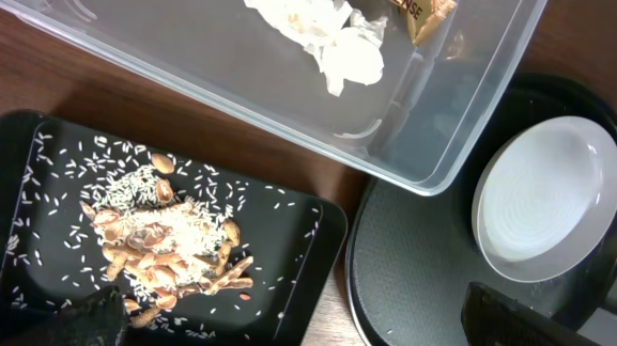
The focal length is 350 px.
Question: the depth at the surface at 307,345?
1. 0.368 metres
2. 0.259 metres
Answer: 1. 0.368 metres

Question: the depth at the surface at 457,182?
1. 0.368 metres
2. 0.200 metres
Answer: 1. 0.368 metres

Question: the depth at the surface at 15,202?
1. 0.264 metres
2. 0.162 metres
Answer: 1. 0.264 metres

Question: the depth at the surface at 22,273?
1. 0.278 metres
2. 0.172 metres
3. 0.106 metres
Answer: 1. 0.278 metres

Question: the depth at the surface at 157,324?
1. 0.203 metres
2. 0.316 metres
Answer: 2. 0.316 metres

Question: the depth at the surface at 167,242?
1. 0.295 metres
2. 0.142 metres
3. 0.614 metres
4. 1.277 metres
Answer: 1. 0.295 metres

